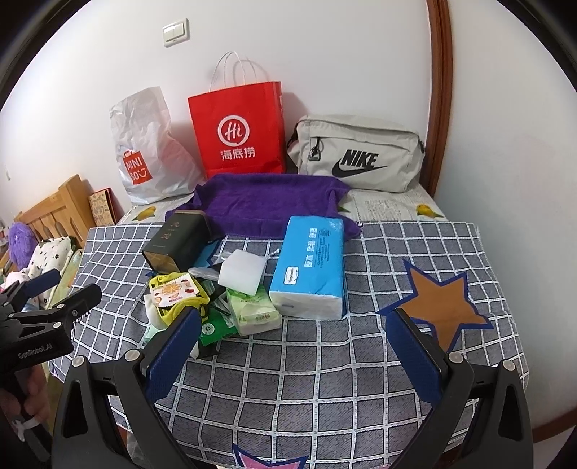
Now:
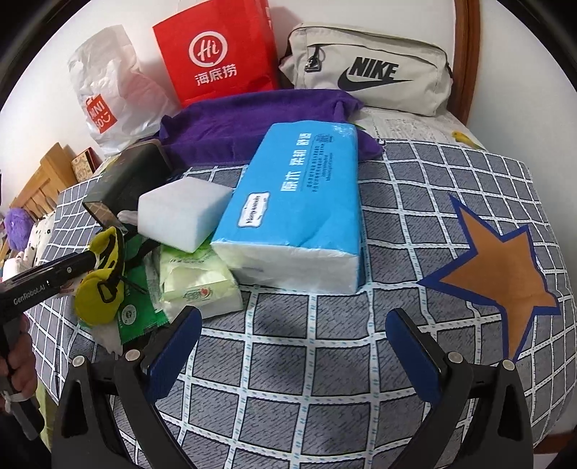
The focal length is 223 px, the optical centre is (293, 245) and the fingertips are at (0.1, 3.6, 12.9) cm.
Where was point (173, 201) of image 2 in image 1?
[241, 267]
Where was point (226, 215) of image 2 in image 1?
[275, 277]
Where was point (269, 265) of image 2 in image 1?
[297, 303]
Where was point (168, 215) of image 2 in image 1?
[240, 275]
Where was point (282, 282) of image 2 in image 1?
[301, 313]
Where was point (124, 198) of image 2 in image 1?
[182, 254]
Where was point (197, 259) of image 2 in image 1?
[254, 300]
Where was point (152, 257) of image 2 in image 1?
[225, 296]
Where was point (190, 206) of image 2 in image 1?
[251, 270]
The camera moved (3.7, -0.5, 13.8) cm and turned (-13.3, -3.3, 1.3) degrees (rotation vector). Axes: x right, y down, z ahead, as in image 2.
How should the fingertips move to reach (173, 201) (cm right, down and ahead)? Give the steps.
Match in image 1: (241, 267)
Lens distortion: too large to triangulate
Estimated depth ≈ 13.7 cm
Right of the camera ≈ -8.4 cm
Down from the camera ≈ -3.1 cm
Offset = (right, down, depth) − fingertips = (-8.4, -3.1, 13.7) − (0.1, 3.6, 12.9) = (-8.5, -6.7, 0.8) cm
Is that point where the fingertips would close? no
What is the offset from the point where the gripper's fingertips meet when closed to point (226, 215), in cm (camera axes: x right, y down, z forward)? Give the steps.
Match in image 1: (275, 277)
Lens distortion: small
Corrected for the turn = (275, 277) rotated by (13.3, 3.3, -1.3) degrees = (288, 225)
Disparity in x = 288 − 226 = 62 px
Pixels from centre = 288 − 293 = -5 px
Depth = (focal length × move right − pixels from centre × move ahead) ÷ disparity = (223 × 3.7 − (-5) × 13.8) ÷ 62 = (825.1 − (-69)) ÷ 62 = 894.1 ÷ 62 = 14.4 cm
Right of the camera ≈ -4.5 cm
Down from the camera ≈ -2.0 cm
Offset = (right, down, depth) − fingertips = (-4.5, -2.0, 14.4) − (0.1, 3.6, 12.9) = (-4.6, -5.6, 1.5) cm
Is that point where the fingertips would close? no
